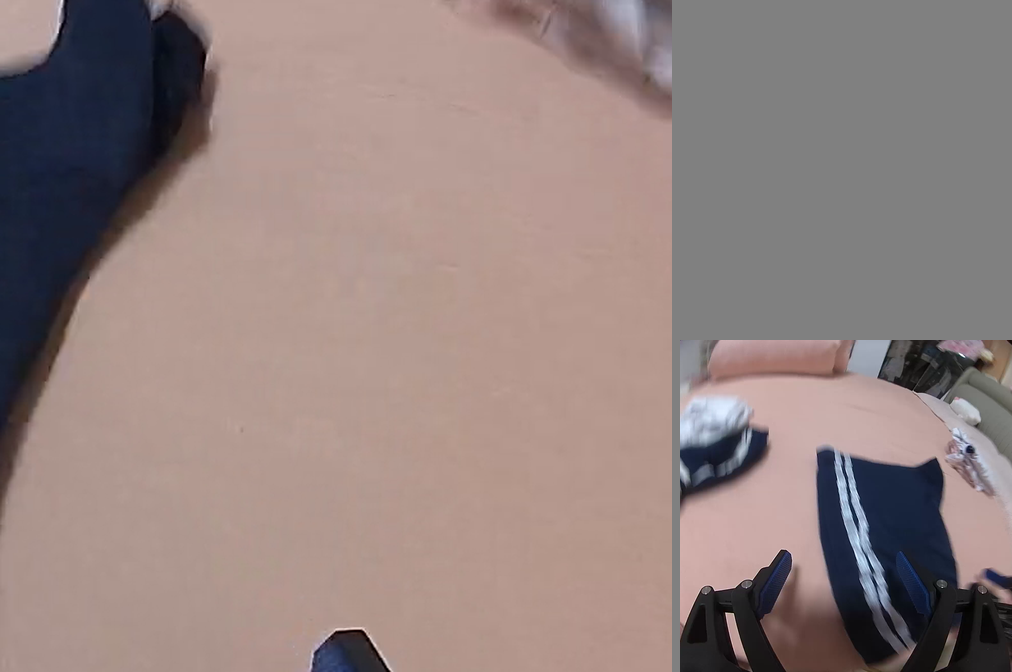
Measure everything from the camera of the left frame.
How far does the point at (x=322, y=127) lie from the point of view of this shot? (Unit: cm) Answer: 27.7 cm.
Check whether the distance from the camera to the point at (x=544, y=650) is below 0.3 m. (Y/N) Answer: Y.
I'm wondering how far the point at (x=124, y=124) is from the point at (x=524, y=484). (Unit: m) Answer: 0.165 m.
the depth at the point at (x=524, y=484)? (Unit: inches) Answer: 7.8 in.
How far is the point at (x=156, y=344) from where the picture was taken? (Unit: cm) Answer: 21.1 cm.
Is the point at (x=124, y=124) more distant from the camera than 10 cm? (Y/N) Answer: Y.
